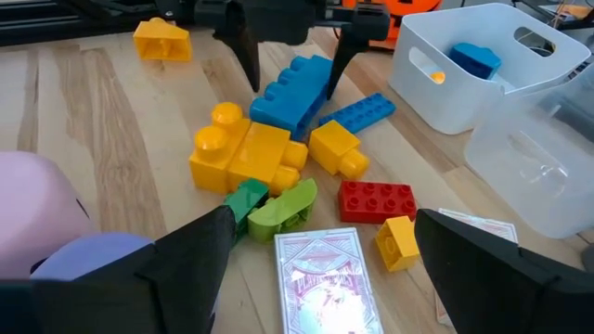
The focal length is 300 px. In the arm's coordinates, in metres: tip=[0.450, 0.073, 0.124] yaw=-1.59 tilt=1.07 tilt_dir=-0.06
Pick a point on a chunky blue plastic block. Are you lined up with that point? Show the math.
Chunky blue plastic block: at (295, 92)
Going straight down, the gripper lands at: (299, 312)
Gap right in the image ≈ -0.005 m
Gap up in the image ≈ 0.215 m
Image right, in the arm's axes = (cos(yaw), sin(yaw)) = (cos(-1.59), sin(-1.59)) = (-0.019, -1.000)
Image up, in the arm's axes = (-sin(yaw), cos(yaw)) = (1.000, -0.019)
Move = gap right · image right + gap up · image up = -0.005 · (-0.019, -1.000) + 0.215 · (1.000, -0.019) = (0.215, 0.001) m
Target = tip + move = (0.450, 0.073) + (0.215, 0.001) = (0.665, 0.074) m
Distance to move = √(0.215² + 0.001²) = 0.215 m
Lined up (within 0.02 m)? 0.215 ≥ 0.02, so no
